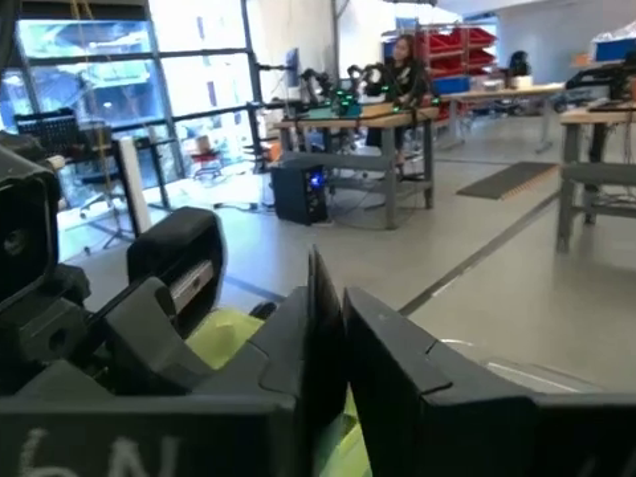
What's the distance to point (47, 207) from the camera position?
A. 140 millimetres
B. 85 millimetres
A
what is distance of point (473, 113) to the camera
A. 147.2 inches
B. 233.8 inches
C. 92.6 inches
B
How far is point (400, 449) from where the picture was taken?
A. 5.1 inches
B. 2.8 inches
B
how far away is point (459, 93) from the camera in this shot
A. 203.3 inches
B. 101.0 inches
A
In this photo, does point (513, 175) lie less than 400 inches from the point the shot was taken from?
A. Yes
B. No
A
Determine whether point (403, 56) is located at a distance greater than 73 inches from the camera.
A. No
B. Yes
B
